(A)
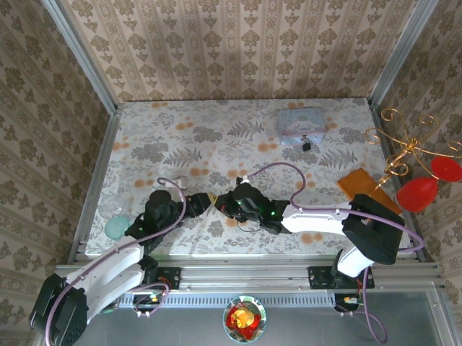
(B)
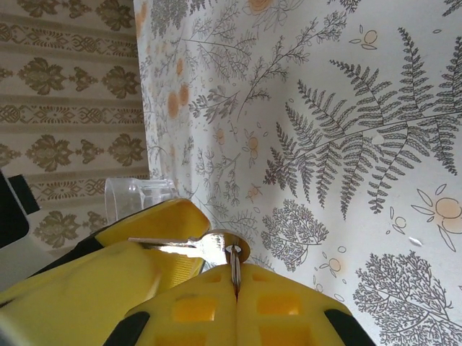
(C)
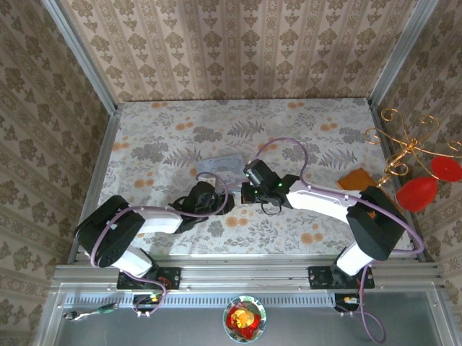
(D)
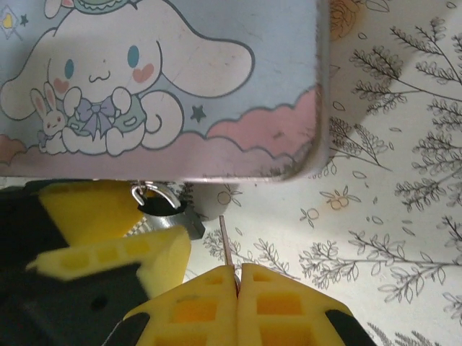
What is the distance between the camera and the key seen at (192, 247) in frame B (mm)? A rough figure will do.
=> 113 mm
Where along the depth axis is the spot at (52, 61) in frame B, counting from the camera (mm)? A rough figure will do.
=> 521 mm
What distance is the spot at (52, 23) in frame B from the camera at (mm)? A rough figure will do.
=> 523 mm
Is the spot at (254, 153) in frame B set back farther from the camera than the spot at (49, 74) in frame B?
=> no
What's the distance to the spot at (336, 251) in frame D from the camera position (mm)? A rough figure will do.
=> 144 mm
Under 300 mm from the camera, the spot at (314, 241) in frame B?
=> yes
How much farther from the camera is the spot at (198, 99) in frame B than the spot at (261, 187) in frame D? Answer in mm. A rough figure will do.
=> 177 mm
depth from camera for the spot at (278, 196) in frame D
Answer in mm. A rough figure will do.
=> 157 mm
